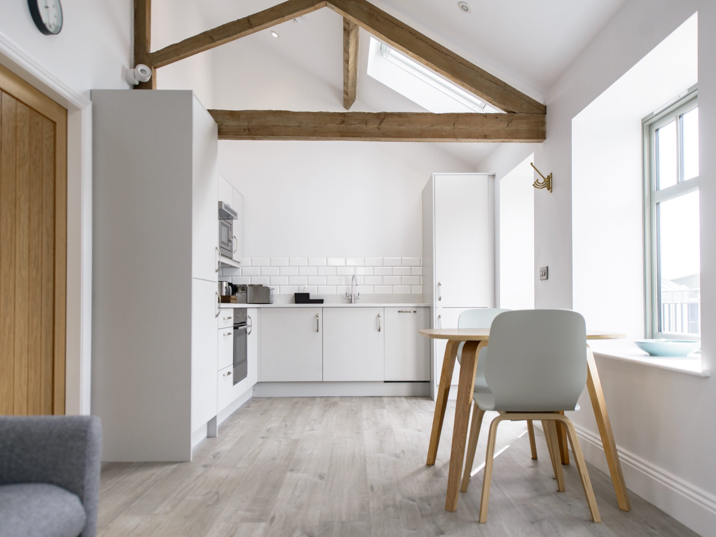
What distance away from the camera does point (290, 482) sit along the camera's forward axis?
8.22ft

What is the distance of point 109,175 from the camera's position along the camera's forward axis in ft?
9.50

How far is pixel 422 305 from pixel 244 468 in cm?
258

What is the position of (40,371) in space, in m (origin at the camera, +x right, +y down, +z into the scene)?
(-1.59, 0.51, 2.54)

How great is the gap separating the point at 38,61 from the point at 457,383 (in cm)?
395

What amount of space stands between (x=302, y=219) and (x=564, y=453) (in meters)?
3.58

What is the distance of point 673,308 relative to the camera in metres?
2.76

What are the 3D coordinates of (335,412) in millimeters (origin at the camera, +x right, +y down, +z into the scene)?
(-185, 1182, 4113)

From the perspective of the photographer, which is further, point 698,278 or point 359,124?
point 359,124

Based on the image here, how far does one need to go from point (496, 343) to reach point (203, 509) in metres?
1.44

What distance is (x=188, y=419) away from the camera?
2874mm

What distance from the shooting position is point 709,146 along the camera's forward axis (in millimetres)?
1929

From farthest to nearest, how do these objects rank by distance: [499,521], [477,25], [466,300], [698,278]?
1. [466,300]
2. [477,25]
3. [698,278]
4. [499,521]

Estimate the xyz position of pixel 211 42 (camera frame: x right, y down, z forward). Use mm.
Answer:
(-1065, -1649, 3674)

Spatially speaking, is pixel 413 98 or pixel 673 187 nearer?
pixel 673 187

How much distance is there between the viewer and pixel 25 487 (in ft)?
4.03

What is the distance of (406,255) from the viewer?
5.48m

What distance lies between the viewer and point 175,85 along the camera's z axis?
4.36 metres

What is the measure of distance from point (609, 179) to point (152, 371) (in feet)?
9.72

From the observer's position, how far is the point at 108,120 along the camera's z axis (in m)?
2.91

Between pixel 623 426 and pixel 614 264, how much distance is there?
1006 millimetres

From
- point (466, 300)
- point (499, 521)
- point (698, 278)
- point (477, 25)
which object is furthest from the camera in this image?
point (466, 300)

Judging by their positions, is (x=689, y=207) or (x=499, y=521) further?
(x=689, y=207)
